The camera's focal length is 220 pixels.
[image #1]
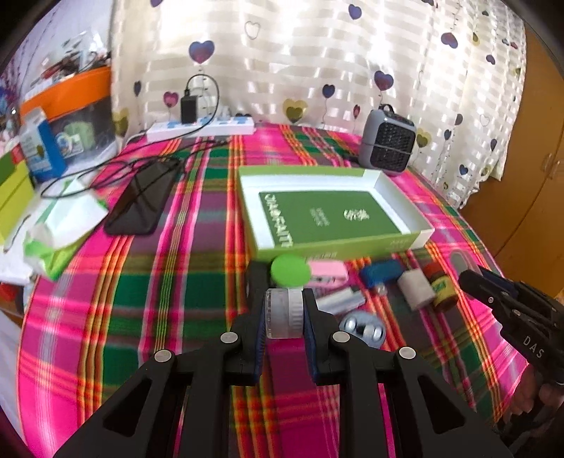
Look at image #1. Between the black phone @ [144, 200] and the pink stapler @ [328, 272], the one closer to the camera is the pink stapler.
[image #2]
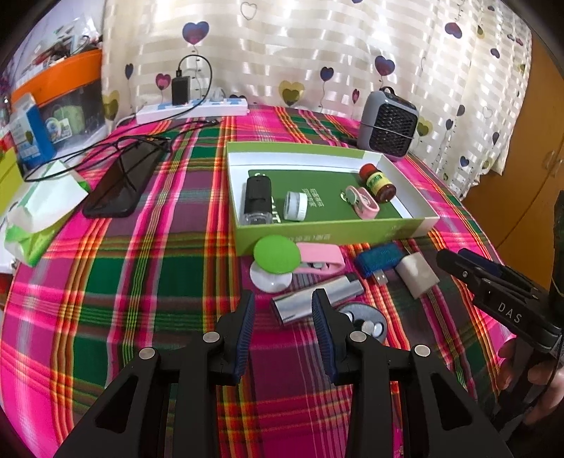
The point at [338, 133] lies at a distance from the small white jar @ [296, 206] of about 0.325 m.
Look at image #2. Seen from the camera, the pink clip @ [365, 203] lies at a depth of 0.226 m.
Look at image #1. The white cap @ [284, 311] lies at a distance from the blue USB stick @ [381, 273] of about 0.146 m.
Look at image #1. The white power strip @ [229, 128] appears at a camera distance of 0.429 m.
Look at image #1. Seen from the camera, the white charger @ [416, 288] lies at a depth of 0.191 m.
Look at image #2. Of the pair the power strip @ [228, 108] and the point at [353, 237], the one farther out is the power strip @ [228, 108].
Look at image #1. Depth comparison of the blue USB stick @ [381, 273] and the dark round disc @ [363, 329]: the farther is the blue USB stick.
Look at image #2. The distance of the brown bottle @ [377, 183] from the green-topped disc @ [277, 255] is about 0.179 m.
